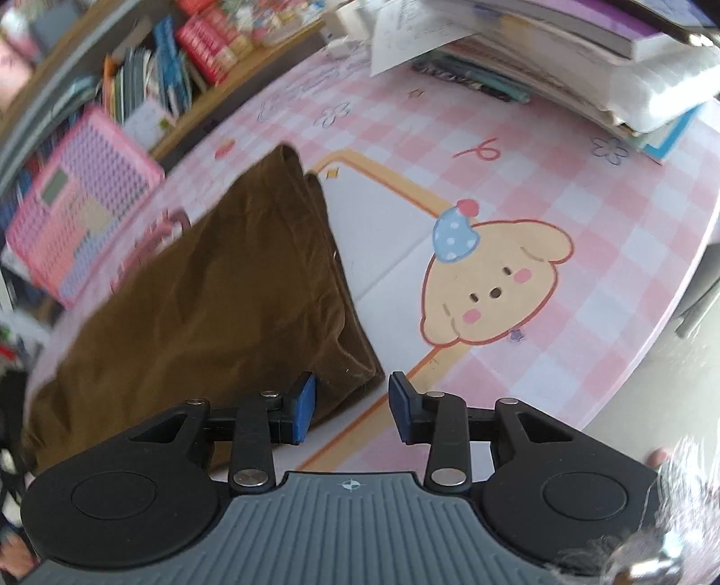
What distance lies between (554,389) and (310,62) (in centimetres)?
55.4

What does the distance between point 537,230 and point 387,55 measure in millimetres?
235

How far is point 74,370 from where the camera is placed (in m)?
0.298

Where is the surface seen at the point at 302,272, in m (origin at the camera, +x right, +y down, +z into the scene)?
(-0.028, -0.016, 0.200)

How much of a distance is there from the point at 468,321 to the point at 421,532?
146mm

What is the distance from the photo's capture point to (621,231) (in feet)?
0.497

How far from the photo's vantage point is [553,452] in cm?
5.7

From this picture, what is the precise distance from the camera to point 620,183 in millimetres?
161

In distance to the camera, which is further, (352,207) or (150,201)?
(150,201)

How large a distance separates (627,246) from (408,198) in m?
0.155

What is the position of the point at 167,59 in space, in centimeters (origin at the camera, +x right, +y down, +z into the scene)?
(-31.8, -42.2, 41.2)

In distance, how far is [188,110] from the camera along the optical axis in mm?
495

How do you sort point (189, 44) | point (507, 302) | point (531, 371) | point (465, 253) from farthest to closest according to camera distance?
point (189, 44)
point (465, 253)
point (507, 302)
point (531, 371)

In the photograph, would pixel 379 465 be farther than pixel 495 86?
No

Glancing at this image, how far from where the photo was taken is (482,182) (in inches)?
8.25

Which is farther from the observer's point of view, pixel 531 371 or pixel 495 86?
pixel 495 86

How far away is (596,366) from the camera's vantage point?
0.134 m

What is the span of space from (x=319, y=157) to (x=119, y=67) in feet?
1.606

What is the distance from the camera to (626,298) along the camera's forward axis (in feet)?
0.452

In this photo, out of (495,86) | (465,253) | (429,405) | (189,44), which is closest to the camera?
(429,405)

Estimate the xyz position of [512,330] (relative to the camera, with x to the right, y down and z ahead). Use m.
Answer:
(0.087, 0.016, 0.163)

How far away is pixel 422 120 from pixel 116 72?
1.825ft

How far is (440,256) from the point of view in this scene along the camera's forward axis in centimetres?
20.1
